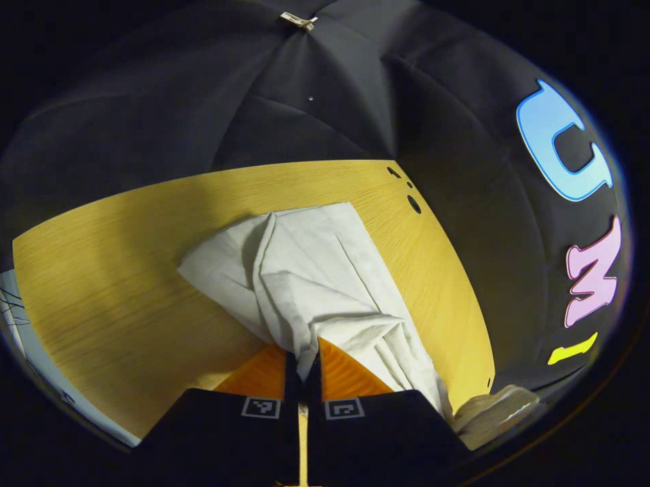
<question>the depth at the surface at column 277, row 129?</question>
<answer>Approximately 480 mm.</answer>
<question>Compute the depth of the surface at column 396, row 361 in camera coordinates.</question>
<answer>Approximately 177 mm.</answer>
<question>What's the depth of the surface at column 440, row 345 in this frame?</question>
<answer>Approximately 285 mm.</answer>
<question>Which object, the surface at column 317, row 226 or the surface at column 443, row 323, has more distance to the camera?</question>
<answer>The surface at column 443, row 323.</answer>
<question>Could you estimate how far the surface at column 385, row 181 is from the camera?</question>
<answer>Approximately 433 mm.</answer>
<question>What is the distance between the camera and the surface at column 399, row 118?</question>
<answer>Approximately 488 mm.</answer>
